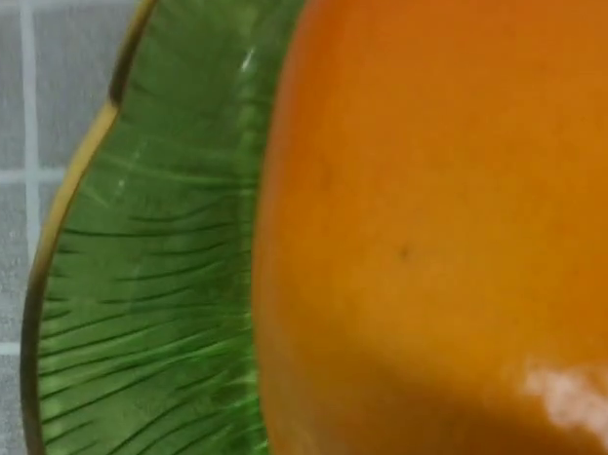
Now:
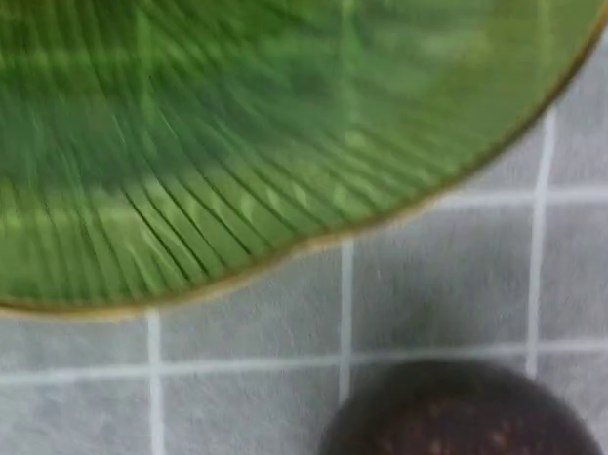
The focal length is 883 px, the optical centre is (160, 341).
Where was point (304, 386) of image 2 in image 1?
out of view
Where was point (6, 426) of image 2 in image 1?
out of view
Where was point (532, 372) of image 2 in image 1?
out of view
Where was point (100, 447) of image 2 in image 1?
out of view
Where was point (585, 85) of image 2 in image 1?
out of view
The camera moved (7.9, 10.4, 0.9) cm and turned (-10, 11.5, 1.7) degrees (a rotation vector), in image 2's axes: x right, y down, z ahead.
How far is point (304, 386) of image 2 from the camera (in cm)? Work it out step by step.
Same point in image 1: out of view, so can't triangulate
Depth ~ 22.7 cm
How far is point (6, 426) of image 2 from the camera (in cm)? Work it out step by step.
Same point in image 1: out of view, so can't triangulate
Depth ~ 22.5 cm
